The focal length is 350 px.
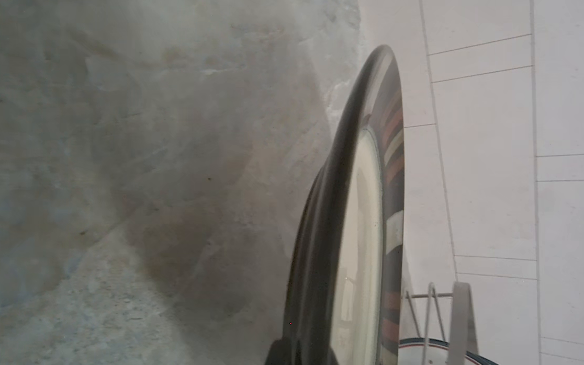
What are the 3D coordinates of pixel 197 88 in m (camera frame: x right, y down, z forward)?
(-0.054, -0.050, 0.196)

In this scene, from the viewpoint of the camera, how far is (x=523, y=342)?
2.156 ft

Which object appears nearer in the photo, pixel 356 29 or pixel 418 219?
pixel 356 29

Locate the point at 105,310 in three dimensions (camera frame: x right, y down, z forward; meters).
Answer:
(-0.080, 0.051, 0.155)

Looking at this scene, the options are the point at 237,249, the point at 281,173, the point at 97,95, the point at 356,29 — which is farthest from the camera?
the point at 356,29

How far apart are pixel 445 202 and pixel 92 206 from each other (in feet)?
1.81

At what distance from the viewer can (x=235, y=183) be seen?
0.738 ft

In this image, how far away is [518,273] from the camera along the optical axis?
23.36 inches

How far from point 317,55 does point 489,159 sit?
33.7 centimetres

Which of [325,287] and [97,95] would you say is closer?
[325,287]

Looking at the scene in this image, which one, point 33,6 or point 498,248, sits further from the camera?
point 498,248

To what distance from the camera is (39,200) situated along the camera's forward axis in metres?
0.13

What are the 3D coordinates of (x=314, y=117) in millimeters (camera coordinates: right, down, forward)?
(20, -56, 323)

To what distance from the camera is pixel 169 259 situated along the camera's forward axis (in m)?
0.18

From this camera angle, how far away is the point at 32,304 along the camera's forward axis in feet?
0.43

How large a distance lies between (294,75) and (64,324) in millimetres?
224

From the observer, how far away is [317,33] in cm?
33.4

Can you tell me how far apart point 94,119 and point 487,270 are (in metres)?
0.65

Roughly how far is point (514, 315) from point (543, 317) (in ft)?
0.14

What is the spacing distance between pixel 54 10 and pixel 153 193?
8.2 centimetres

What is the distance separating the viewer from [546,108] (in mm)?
453

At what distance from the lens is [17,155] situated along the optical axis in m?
0.13

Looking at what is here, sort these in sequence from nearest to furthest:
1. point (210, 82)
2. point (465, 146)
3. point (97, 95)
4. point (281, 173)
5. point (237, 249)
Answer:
1. point (97, 95)
2. point (210, 82)
3. point (237, 249)
4. point (281, 173)
5. point (465, 146)
